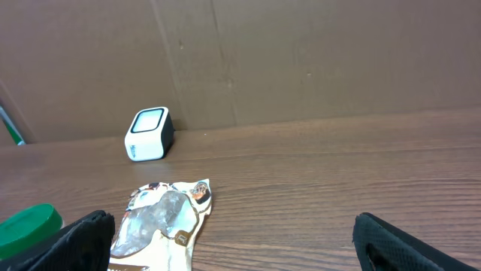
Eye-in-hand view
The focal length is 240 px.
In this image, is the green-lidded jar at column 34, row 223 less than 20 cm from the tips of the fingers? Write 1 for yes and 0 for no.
0
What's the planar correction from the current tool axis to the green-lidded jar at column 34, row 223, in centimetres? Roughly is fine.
24 cm to the left, 14 cm down
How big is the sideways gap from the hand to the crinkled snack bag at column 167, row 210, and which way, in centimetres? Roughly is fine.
10 cm to the left
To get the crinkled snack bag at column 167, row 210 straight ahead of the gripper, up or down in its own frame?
down
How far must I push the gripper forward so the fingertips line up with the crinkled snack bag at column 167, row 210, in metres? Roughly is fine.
roughly 0.20 m
